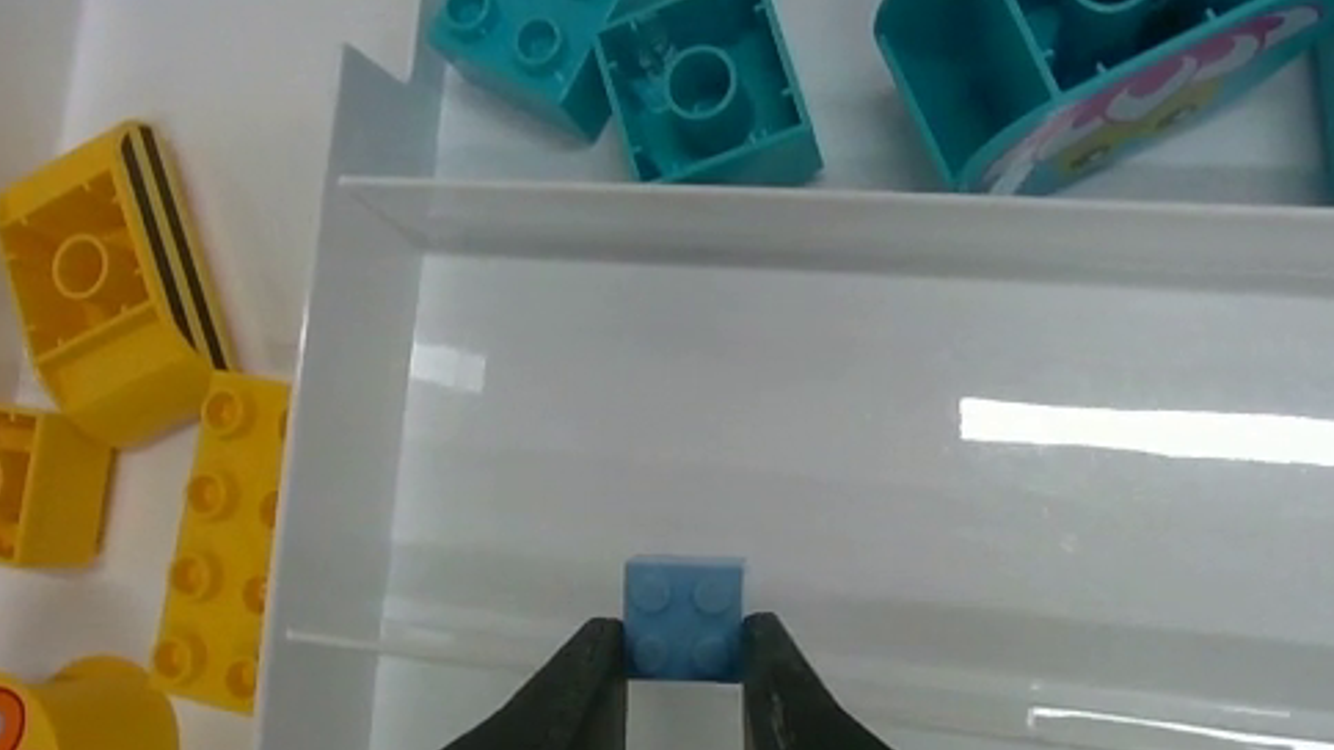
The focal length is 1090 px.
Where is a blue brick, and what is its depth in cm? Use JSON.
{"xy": [701, 78], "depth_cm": 19.0}
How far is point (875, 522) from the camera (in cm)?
19.7
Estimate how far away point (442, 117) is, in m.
0.220
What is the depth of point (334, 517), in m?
0.197
